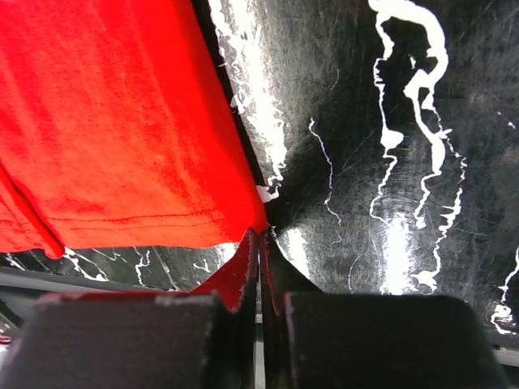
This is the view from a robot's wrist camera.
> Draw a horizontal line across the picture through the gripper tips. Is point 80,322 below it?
Yes.
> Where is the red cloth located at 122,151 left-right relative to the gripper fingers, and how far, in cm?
6.0 cm left.
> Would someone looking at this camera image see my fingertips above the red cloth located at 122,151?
No.
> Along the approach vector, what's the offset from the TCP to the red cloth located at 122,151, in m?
0.024 m.
